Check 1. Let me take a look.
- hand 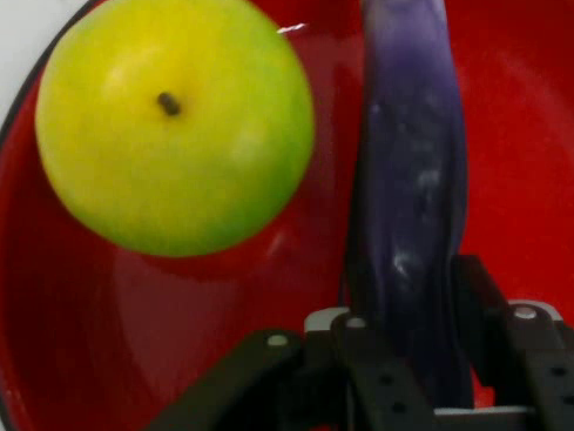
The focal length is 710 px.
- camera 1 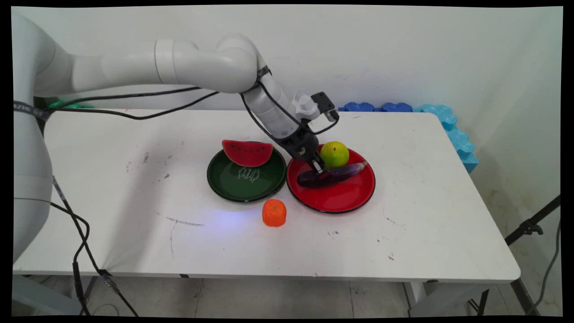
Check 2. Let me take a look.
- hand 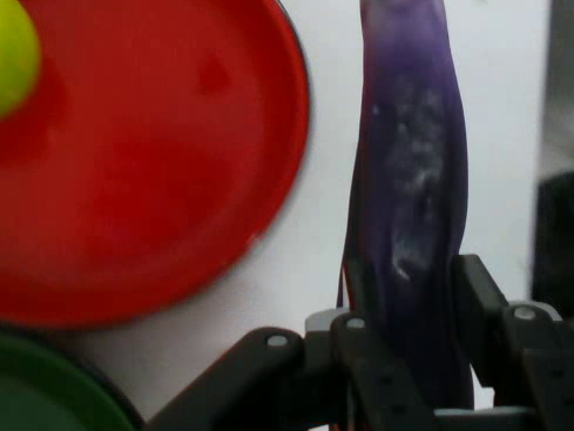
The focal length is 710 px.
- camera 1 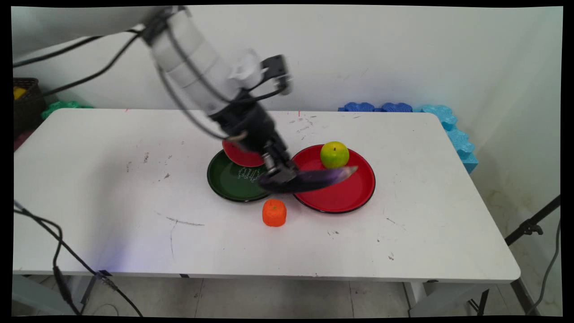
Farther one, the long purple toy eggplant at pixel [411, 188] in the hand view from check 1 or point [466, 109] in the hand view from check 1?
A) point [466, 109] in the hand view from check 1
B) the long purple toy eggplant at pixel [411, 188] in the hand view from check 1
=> A
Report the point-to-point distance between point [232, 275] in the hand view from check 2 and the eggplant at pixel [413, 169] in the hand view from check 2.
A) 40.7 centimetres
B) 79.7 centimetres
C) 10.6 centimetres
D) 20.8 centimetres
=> D
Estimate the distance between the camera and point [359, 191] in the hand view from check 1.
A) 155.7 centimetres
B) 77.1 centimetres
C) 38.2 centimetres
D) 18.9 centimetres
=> D
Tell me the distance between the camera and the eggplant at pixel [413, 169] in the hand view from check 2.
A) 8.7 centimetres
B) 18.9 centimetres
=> B
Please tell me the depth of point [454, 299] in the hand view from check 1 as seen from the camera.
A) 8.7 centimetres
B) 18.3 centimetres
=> B
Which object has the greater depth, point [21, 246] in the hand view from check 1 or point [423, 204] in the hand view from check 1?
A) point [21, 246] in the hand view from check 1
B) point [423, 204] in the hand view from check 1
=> A
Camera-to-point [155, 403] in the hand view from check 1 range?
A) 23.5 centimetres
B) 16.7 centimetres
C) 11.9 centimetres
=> A
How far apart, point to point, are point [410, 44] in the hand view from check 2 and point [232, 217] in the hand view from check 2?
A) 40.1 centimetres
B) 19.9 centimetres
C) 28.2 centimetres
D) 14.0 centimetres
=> B
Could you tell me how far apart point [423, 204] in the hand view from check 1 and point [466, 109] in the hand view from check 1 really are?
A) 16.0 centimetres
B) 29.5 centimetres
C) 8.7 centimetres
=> C
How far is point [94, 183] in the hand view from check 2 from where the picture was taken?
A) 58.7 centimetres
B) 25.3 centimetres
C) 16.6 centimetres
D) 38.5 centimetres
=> D
